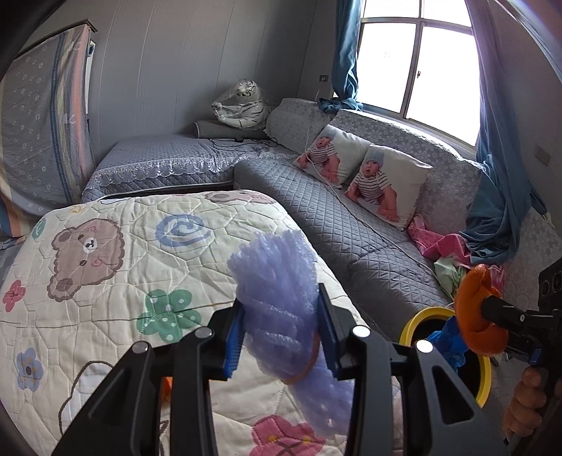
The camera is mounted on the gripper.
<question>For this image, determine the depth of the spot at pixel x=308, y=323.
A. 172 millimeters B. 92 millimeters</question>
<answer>B</answer>
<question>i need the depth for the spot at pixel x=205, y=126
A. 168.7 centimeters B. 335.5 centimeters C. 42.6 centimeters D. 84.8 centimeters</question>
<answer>A</answer>
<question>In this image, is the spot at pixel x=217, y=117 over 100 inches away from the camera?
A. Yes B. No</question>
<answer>B</answer>
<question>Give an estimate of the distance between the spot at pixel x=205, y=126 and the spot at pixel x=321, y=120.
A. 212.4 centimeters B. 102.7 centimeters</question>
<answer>B</answer>
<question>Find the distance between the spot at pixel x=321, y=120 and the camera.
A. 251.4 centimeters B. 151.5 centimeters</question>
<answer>B</answer>
